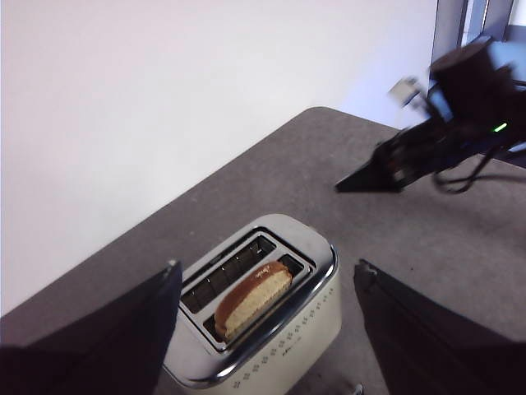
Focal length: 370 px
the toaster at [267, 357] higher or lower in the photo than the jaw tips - Lower.
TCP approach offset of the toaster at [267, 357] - 22.5 cm.
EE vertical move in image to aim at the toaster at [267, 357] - Down.
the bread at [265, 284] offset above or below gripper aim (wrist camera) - Down by 16.5 cm.
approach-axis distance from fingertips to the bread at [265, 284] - 24.3 cm.
